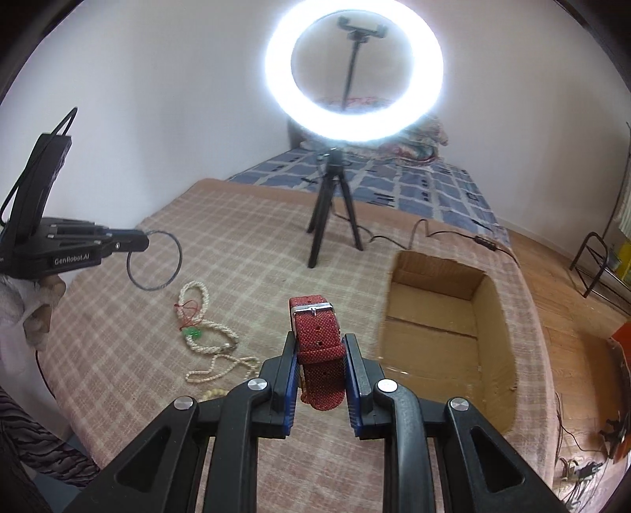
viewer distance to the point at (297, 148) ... 119 cm
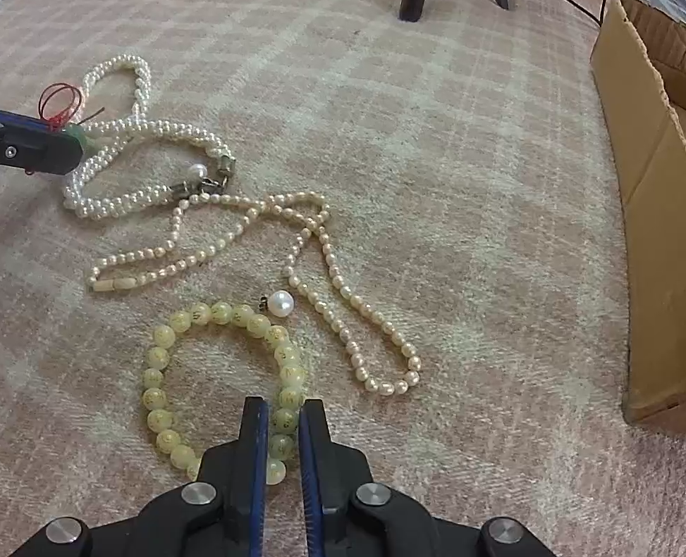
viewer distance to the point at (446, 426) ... 13 cm
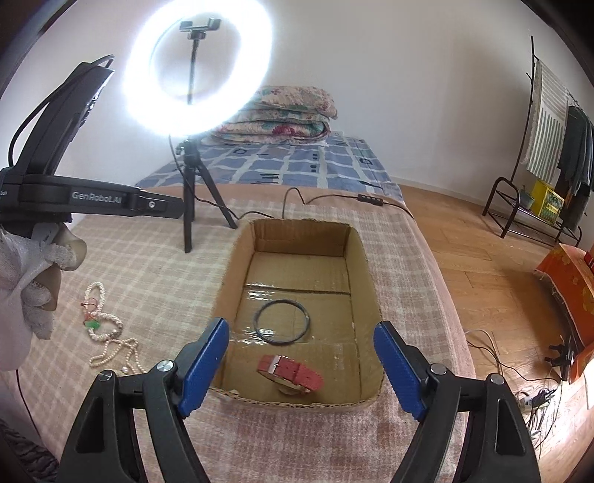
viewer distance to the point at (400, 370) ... 8 cm
